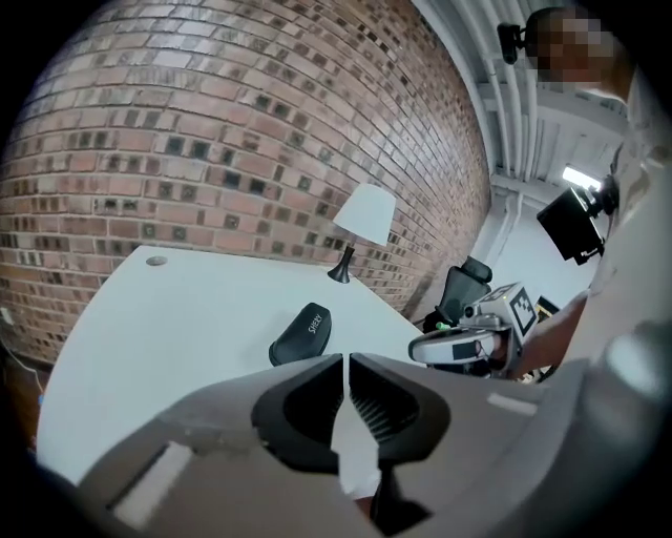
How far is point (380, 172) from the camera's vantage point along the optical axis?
2.056 feet

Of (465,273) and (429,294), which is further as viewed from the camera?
(429,294)

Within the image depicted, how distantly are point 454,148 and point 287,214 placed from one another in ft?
4.084

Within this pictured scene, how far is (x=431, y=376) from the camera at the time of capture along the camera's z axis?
0.205ft

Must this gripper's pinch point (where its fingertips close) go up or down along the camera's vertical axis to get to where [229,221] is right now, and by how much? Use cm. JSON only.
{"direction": "up", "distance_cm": 21.8}

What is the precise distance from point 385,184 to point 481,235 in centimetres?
263.4

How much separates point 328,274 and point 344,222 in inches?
8.93

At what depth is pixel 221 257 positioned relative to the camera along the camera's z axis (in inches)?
16.54

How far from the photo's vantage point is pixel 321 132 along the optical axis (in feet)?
1.392

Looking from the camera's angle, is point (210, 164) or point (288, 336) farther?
point (210, 164)

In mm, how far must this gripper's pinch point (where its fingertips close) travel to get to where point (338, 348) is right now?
215

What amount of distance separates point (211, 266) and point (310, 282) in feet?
0.994

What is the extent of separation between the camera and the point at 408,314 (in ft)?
5.643

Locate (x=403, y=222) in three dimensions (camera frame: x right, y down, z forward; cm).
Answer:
(36.5, -31.0, 87.8)

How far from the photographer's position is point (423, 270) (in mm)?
1367

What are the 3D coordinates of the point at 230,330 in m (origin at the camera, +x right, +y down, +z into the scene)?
(-0.194, 0.097, 0.233)

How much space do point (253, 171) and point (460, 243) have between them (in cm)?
218.4

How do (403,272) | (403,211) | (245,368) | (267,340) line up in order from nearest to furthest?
(245,368)
(267,340)
(403,211)
(403,272)

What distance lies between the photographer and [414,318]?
1939 millimetres

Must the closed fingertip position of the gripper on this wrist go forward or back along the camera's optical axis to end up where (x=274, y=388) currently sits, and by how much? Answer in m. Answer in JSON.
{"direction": "back", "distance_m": 0.052}

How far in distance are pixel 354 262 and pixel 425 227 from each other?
25.78 inches

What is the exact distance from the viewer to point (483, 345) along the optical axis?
13.0 centimetres

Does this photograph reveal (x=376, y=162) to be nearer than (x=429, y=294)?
Yes

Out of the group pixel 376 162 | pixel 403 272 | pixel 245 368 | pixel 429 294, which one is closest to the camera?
pixel 245 368

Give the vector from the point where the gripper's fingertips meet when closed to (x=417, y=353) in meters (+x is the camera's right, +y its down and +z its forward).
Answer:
(0.078, 0.038, 0.051)

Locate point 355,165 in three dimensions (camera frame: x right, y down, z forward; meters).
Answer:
(0.052, -0.430, 0.551)

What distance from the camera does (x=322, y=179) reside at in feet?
1.691
